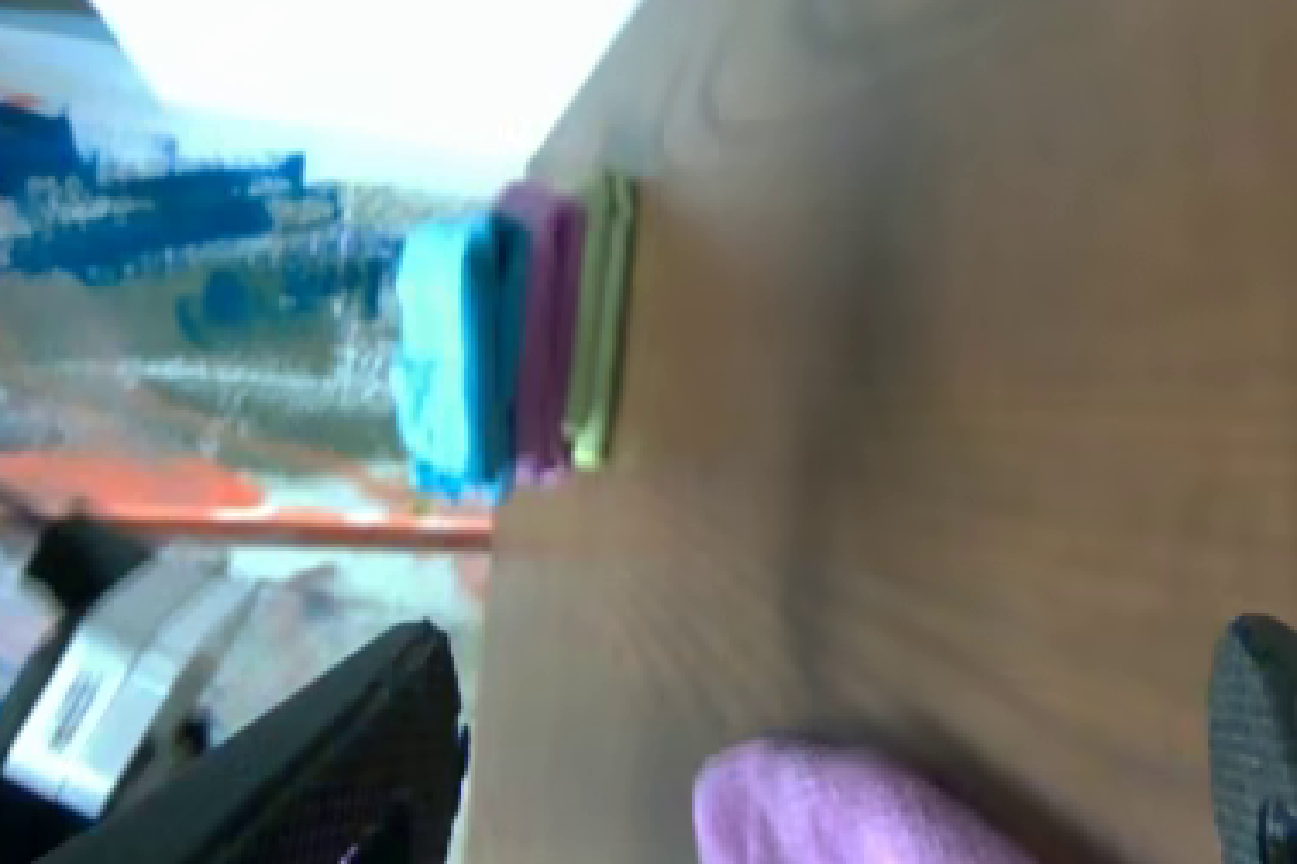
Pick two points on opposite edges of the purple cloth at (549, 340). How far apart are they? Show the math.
True size ≈ 15.0 cm
Endpoints: (538, 189), (560, 474)
Apparent size = √((560 - 538)² + (474 - 189)²) = 286 px
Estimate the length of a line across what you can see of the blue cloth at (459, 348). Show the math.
True size ≈ 14.1 cm
Endpoints: (454, 493), (464, 217)
Apparent size = √((464 - 454)² + (493 - 217)²) = 276 px
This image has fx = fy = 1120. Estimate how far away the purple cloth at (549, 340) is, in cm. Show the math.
Depth = focal length · true size / apparent size = 1120 · 15.0 / 286 = 58.7 cm
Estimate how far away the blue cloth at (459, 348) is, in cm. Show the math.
Depth = focal length · true size / apparent size = 1120 · 14.1 / 276 = 57.2 cm
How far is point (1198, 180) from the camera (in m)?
0.186
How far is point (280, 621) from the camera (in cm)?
117.2
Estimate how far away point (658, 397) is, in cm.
50.1
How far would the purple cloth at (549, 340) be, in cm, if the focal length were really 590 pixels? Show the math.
Depth = focal length · true size / apparent size = 590 · 15.0 / 286 = 30.9 cm
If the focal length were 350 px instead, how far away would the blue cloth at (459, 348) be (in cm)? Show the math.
Depth = focal length · true size / apparent size = 350 · 14.1 / 276 = 17.9 cm
